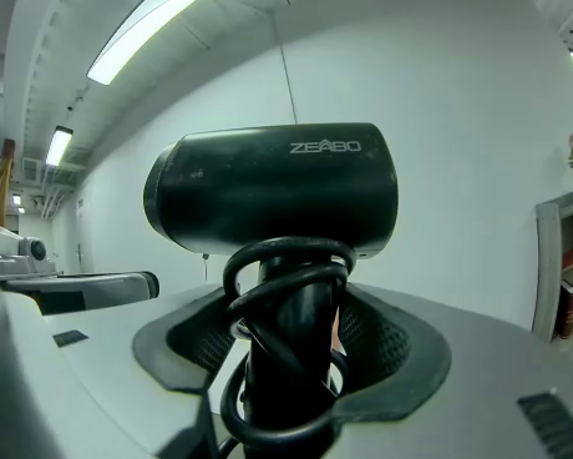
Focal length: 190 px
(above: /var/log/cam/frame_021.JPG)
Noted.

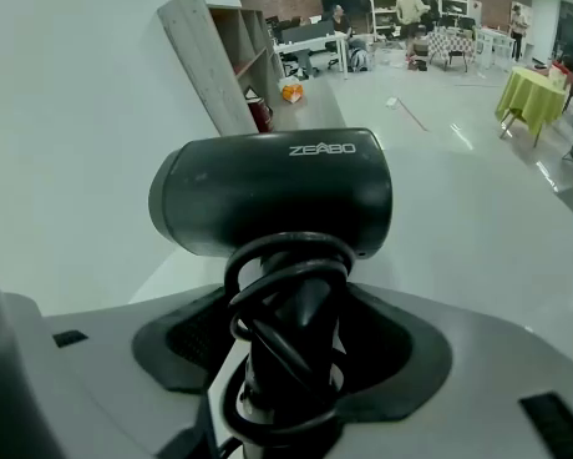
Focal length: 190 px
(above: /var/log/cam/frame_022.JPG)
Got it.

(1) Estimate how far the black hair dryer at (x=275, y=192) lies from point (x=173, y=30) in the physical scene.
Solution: ~23.3 in.
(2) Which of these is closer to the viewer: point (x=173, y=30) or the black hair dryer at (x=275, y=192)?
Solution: The black hair dryer at (x=275, y=192).
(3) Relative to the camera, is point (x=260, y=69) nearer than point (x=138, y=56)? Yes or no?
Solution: No.
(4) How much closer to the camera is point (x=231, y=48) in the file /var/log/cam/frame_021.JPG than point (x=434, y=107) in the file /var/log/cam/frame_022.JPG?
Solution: 27.7 in.
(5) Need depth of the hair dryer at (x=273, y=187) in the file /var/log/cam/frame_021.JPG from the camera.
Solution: ~3.3 in.
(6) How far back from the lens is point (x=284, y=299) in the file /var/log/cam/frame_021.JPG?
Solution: ~3.6 in.
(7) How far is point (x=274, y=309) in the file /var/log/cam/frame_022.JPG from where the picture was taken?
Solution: ~3.6 in.
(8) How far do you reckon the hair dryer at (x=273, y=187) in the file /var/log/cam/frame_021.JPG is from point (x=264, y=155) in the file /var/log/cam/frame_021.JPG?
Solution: ~0.7 in.
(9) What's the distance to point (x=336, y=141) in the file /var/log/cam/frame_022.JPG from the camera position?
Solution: ~3.2 in.
